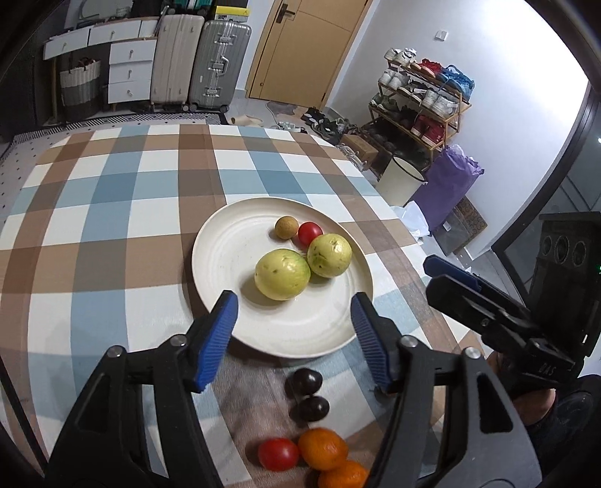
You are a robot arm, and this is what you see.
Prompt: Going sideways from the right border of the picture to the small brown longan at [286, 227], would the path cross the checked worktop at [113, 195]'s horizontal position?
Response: No

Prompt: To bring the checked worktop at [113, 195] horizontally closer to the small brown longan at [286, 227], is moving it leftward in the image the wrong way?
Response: Yes

